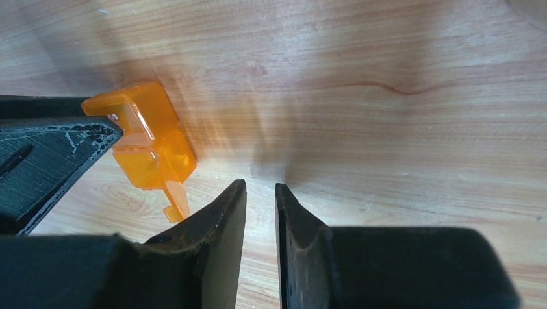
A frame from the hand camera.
[INFO] the point at (338, 118) z-depth: 4.6 inches
[INFO] the point at (25, 215) depth estimate: 5.1 inches
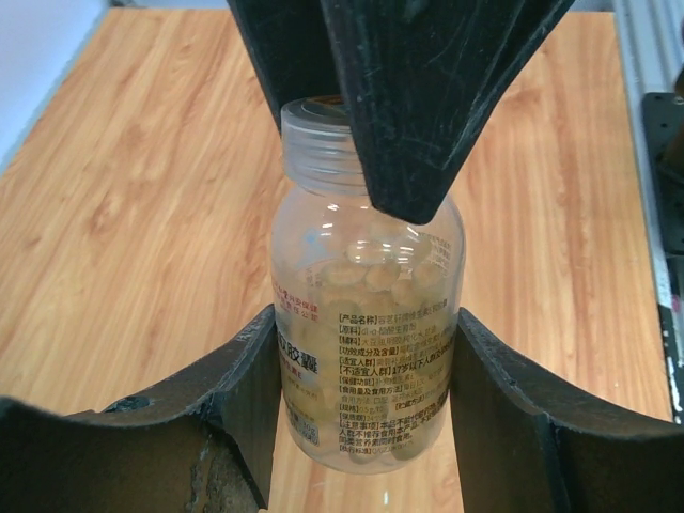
[INFO] the point at (544, 324) z-depth: 15.1 inches
[INFO] the point at (671, 100) depth estimate: 18.5 inches
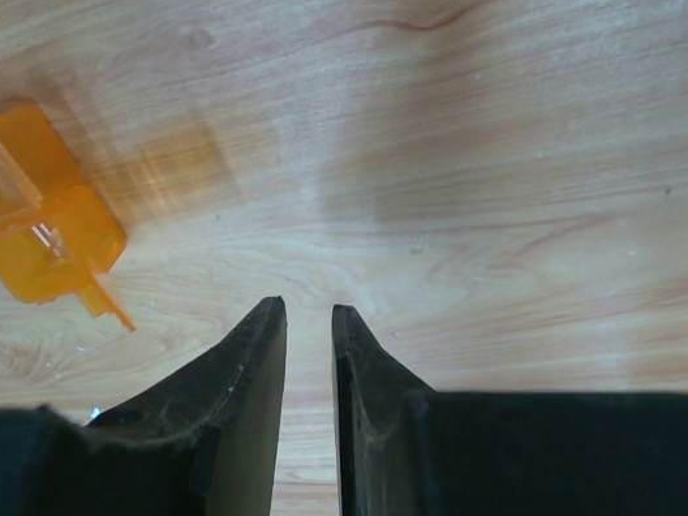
[INFO] the point at (366, 11) z-depth: 5.2 inches
[INFO] the point at (219, 99) depth estimate: 6.0 inches
